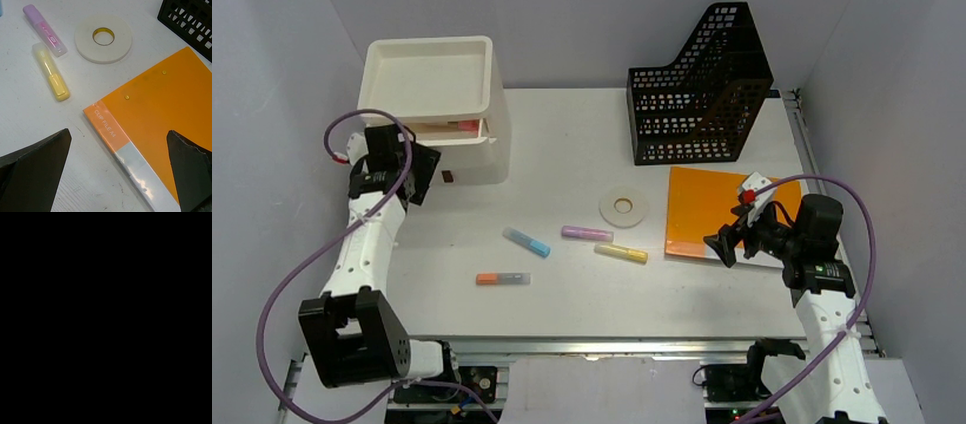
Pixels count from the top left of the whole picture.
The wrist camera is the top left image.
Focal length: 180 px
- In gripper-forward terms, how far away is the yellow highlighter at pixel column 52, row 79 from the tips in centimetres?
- Close to 15.7cm.
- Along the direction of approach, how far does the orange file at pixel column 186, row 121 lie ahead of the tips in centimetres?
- Around 10.9cm to go.
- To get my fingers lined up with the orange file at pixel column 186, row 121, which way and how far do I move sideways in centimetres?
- It comes to 11.0cm right.
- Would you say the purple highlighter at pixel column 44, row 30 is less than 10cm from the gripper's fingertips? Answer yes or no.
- no
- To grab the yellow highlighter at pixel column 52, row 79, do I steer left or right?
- From what I can see, left.
